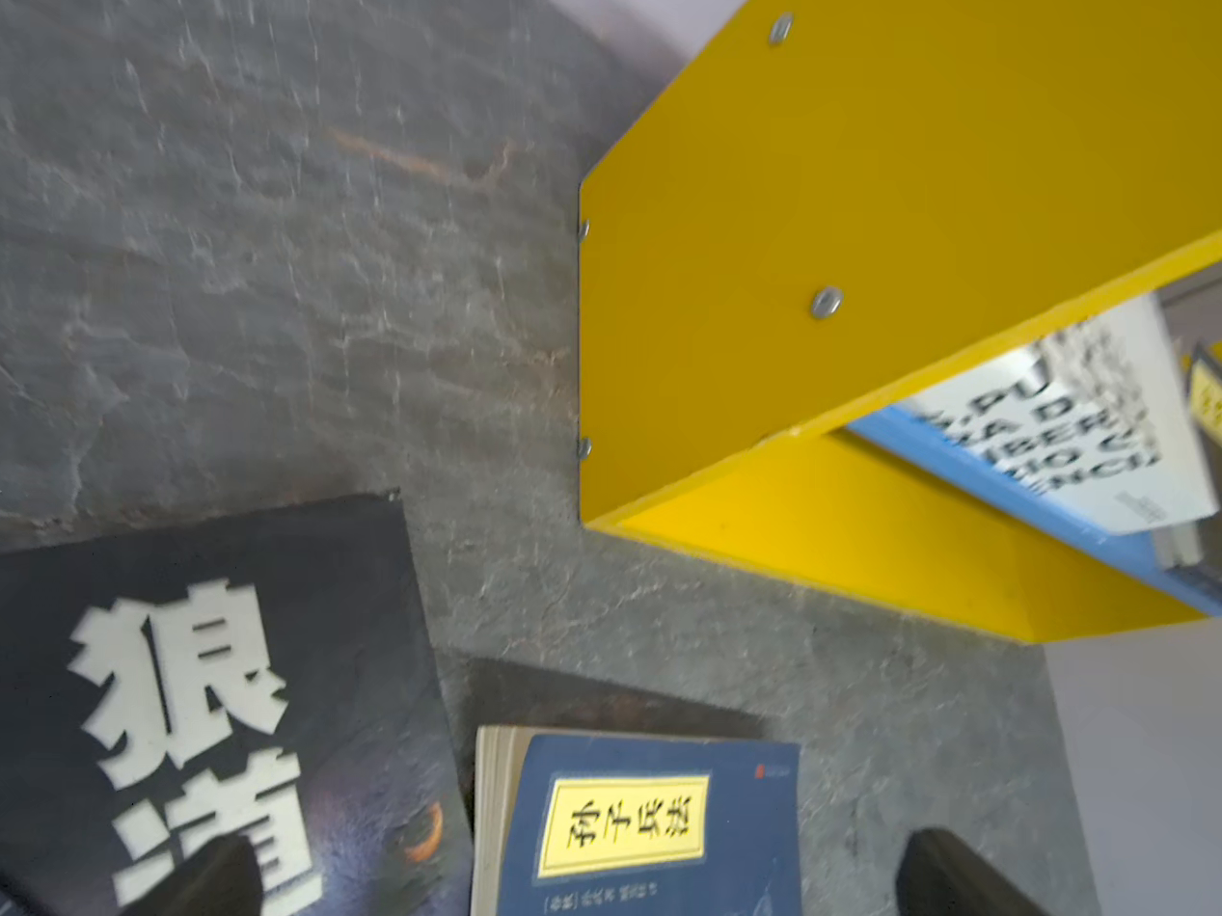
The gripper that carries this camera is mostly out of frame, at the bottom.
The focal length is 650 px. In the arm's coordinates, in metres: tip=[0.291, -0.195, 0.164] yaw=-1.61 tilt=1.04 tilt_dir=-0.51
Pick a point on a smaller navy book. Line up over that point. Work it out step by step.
Smaller navy book: pixel (635, 888)
Going straight down, the gripper lands at: (285, 845)
Error right in the image ≈ 0.127 m
Error up in the image ≈ -0.018 m
Image right, in the arm's axes = (cos(yaw), sin(yaw)) = (cos(-1.61), sin(-1.61)) = (-0.039, -0.999)
Image up, in the arm's axes = (-sin(yaw), cos(yaw)) = (0.999, -0.039)
Move = error right * image right + error up * image up = 0.127 * (-0.039, -0.999) + (-0.018) * (0.999, -0.039) = (-0.023, -0.126) m
Target = tip + move = (0.291, -0.195) + (-0.023, -0.126) = (0.268, -0.321) m
Length of the move = sqrt((-0.023)^2 + (-0.126)^2) = 0.128 m
Lined up before the move (within 0.02 m)? 0.128 >= 0.02, so no
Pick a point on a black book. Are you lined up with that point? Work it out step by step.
Black book: pixel (95, 703)
Going straight down, the gripper lands at: (285, 845)
Error right in the image ≈ -0.054 m
Error up in the image ≈ 0.034 m
Image right, in the arm's axes = (cos(yaw), sin(yaw)) = (cos(-1.61), sin(-1.61)) = (-0.039, -0.999)
Image up, in the arm's axes = (-sin(yaw), cos(yaw)) = (0.999, -0.039)
Move = error right * image right + error up * image up = -0.054 * (-0.039, -0.999) + 0.034 * (0.999, -0.039) = (0.036, 0.053) m
Target = tip + move = (0.291, -0.195) + (0.036, 0.053) = (0.327, -0.142) m
Length of the move = sqrt(0.036^2 + 0.053^2) = 0.064 m
Lined up (within 0.02 m)? 0.064 >= 0.02, so no
